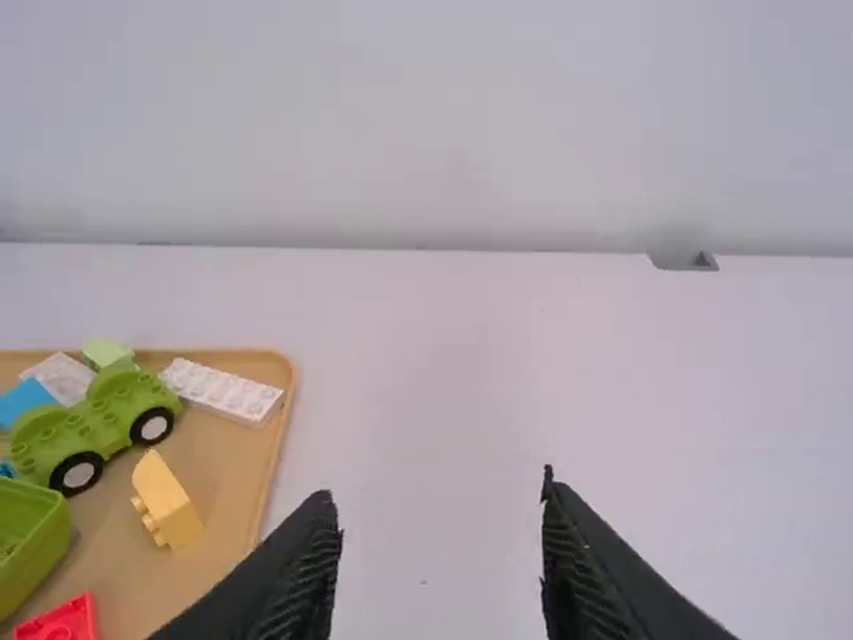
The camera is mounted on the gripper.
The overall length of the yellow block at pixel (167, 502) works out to 6 cm.
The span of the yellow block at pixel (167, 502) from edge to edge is 3 cm.
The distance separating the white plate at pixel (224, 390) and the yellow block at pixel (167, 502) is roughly 11 cm.
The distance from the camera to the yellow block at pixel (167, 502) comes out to 28 cm.
